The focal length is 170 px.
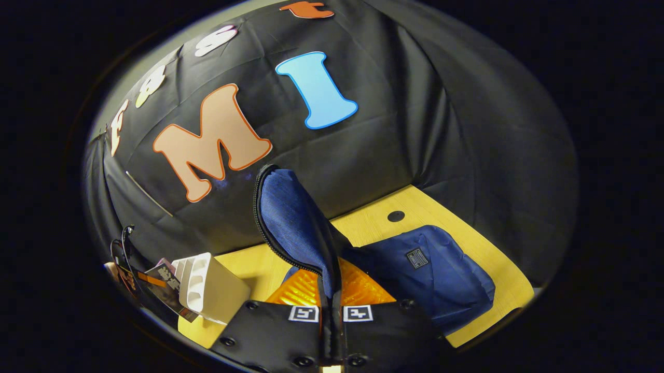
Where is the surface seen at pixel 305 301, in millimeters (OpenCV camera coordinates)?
(-15, 70, 73)

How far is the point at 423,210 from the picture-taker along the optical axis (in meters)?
0.43

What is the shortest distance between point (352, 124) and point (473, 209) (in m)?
0.59

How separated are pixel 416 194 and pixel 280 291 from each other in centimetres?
53.0

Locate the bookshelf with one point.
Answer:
(207, 285)

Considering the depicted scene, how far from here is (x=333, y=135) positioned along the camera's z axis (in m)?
0.42

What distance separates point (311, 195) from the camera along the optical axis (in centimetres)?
49.1

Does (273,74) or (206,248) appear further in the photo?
(206,248)

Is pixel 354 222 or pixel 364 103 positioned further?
pixel 354 222

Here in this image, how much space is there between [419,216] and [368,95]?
16.15 inches

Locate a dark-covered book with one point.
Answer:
[163,283]

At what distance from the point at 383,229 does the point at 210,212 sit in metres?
0.57

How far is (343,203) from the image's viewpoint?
53.3 centimetres

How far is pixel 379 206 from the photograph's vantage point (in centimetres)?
53.1

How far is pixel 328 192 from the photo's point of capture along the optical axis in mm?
499

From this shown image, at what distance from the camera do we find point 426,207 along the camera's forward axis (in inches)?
17.07

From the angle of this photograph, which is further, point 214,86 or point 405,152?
point 405,152

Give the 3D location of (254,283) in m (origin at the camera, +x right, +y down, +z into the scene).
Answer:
(-0.248, 0.335, 0.418)

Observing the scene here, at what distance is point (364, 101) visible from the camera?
388mm
